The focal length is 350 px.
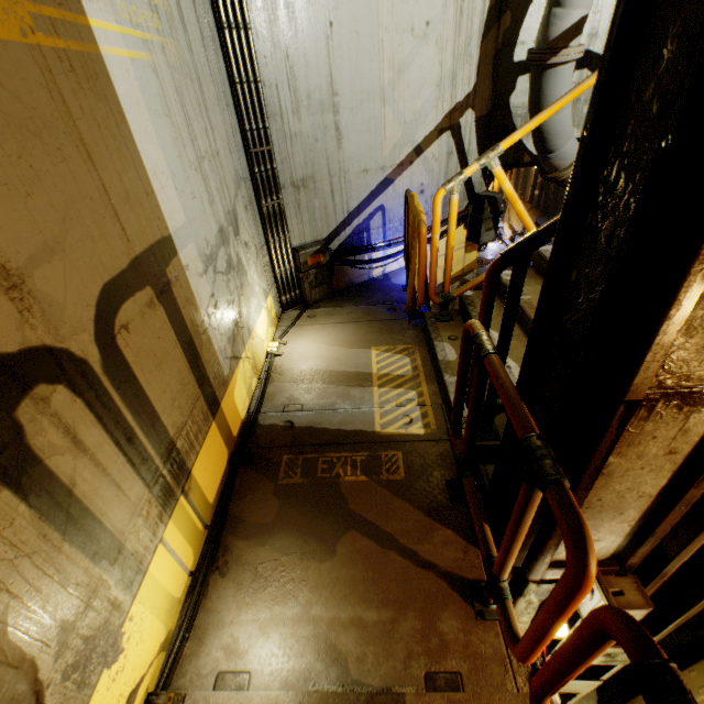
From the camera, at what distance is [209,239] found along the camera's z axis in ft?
9.38

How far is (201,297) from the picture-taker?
2.67m

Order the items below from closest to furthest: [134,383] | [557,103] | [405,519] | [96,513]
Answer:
[96,513], [134,383], [405,519], [557,103]

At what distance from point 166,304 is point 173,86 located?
1.55 metres

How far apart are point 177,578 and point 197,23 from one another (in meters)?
4.12

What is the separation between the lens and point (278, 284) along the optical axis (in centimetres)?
473

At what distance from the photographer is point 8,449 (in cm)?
121

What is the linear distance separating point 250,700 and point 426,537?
1282mm

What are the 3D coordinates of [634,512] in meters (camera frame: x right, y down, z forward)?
(1.41, 0.80, 1.76)

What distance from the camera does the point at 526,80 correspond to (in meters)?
5.29

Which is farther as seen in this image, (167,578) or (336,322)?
(336,322)

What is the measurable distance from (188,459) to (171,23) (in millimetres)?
3008

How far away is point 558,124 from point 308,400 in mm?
4972

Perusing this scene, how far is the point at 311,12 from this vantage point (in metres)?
3.62

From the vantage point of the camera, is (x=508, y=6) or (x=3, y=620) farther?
(x=508, y=6)

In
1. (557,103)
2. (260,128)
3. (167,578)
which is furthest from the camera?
(260,128)

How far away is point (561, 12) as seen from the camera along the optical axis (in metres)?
4.01

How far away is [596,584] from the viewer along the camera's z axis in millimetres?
2016

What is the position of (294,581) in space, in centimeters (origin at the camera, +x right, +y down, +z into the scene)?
(-36, 144, 221)

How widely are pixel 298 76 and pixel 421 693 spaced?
5.21 m

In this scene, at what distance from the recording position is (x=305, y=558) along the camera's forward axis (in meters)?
2.32

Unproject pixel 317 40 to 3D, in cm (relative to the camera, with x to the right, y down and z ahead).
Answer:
(-37, -333, 376)

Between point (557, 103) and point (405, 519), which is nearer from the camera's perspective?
point (405, 519)
